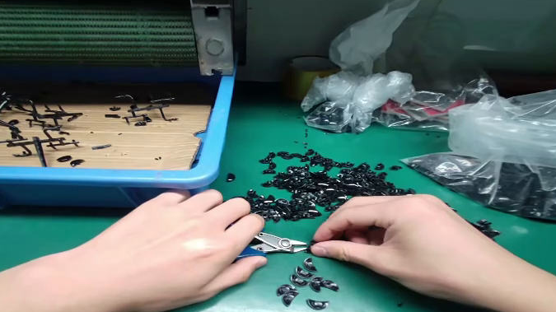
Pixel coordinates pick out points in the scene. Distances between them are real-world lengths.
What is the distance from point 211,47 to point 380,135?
26.4cm

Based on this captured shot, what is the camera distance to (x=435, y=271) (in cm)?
15.4

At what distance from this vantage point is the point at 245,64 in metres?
0.54

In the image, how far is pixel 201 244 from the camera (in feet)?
0.48

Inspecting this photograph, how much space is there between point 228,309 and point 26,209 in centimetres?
23.9

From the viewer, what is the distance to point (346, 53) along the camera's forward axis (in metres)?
0.47

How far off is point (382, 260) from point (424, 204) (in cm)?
5.6

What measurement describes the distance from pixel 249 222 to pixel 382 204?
0.313 ft

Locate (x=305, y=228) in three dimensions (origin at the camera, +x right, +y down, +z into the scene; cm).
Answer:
(2.7, 8.9, 24.1)

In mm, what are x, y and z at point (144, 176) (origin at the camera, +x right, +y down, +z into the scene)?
(-98, 18, 186)

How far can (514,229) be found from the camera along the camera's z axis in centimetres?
28.9

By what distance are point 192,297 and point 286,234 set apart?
0.11 m

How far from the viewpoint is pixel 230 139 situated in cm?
37.1

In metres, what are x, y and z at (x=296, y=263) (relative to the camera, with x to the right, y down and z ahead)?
(0.017, 0.117, 0.204)

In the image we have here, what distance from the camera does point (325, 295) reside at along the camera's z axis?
181 mm

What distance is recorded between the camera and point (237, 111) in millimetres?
462

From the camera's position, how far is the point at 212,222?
166 millimetres
